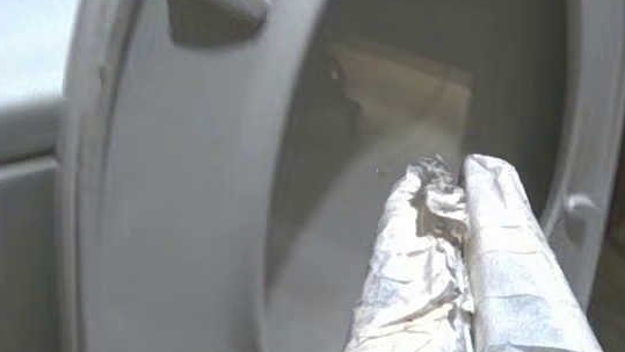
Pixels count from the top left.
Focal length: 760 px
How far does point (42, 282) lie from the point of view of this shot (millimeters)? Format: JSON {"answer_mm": 343}
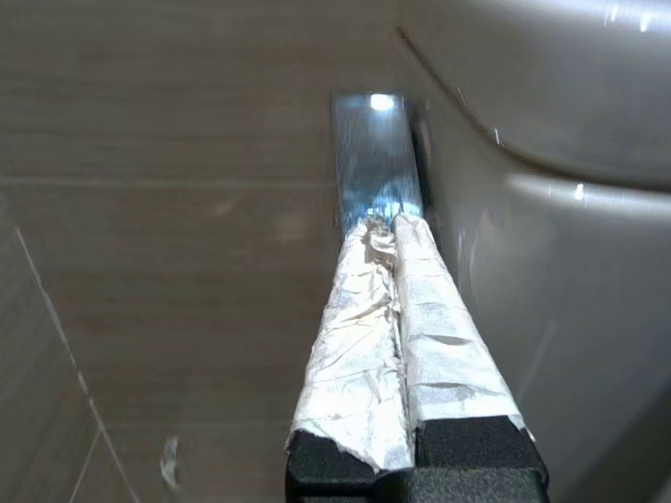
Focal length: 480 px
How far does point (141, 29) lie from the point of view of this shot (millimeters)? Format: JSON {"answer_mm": 307}
